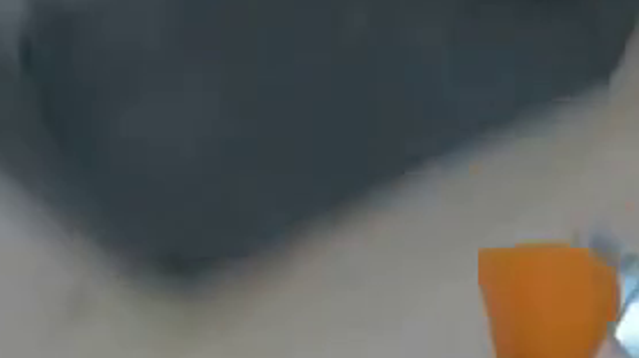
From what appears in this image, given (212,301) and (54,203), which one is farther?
(54,203)

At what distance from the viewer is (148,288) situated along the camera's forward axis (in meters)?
0.23

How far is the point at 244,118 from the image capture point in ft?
0.83

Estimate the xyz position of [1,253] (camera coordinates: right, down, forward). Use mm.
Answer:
(-90, 23, 238)

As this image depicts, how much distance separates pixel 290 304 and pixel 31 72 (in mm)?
120

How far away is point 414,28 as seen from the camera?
269 millimetres

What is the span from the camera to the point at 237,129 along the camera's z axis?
0.25 meters

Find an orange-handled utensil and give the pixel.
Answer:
(548, 338)

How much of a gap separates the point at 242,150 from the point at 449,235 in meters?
0.07

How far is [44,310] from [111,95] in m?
0.07

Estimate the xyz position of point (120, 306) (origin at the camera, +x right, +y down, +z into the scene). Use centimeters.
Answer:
(-5.5, 3.7, 22.4)

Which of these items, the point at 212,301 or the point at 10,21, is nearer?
the point at 212,301

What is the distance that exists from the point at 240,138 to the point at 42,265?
68 mm

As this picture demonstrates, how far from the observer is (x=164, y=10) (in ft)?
0.92

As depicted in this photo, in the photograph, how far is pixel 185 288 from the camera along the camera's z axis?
22.5 cm

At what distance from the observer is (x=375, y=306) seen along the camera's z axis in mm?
215

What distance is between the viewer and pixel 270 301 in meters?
0.22
